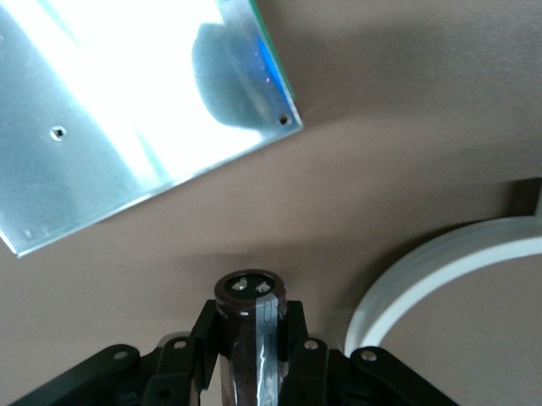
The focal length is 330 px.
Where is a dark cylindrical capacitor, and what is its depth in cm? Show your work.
Location: (251, 295)
Edge pixels: (222, 338), (278, 337)
Apparent size = √((278 − 222)² + (338 − 337)²) = 56 px
Real size ≈ 2.3 cm
Depth = focal length × real size ÷ apparent size = 330 × 2.3 ÷ 56 = 13.6 cm
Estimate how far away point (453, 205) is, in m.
0.152
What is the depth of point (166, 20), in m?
0.098
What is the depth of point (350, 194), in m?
0.154
